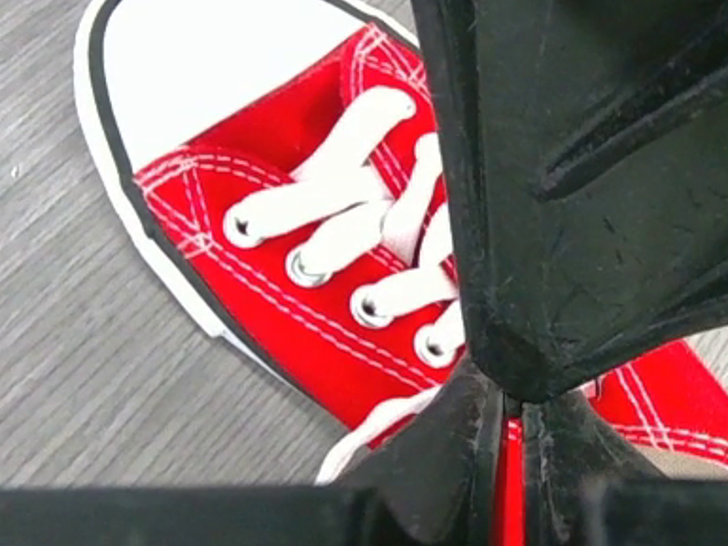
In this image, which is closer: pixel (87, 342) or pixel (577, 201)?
pixel (577, 201)
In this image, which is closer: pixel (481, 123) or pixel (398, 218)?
pixel (481, 123)
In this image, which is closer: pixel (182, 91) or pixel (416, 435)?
pixel (416, 435)
